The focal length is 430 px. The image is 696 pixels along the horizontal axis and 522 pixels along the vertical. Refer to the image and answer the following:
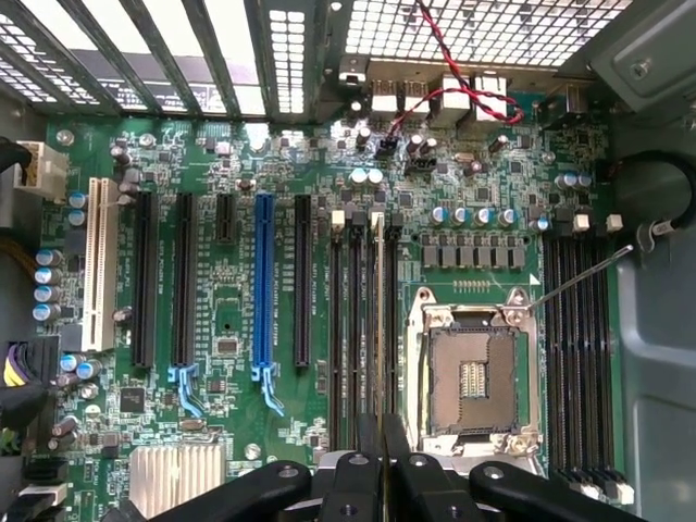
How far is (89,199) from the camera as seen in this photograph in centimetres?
21.0

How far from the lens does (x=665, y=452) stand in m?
0.223

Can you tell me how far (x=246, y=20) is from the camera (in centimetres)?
15.1

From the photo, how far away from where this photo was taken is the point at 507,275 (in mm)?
247

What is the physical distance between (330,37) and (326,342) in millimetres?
151

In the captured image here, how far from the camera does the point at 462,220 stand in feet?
0.781

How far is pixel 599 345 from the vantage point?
0.810 ft

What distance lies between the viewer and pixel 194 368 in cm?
22.0

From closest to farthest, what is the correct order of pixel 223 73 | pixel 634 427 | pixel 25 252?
pixel 223 73
pixel 25 252
pixel 634 427

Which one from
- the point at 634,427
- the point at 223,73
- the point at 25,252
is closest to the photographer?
the point at 223,73

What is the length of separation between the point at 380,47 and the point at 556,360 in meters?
0.193

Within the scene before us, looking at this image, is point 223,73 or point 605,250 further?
point 605,250

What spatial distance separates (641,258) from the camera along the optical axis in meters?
0.244

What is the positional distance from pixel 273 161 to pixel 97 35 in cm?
9.9

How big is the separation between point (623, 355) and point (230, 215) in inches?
9.44

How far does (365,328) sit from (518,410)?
99 millimetres

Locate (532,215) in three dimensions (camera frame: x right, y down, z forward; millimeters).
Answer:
(109, -30, 252)

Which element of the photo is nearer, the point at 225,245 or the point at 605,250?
the point at 225,245

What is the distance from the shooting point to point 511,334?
0.243 metres

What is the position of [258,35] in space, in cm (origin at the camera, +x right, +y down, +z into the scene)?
(-3.3, -8.7, 16.0)

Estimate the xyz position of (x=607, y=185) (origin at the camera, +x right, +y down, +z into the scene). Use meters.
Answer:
(0.159, -0.049, 0.259)

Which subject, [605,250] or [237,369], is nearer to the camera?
[237,369]

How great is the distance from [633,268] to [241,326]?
0.228m
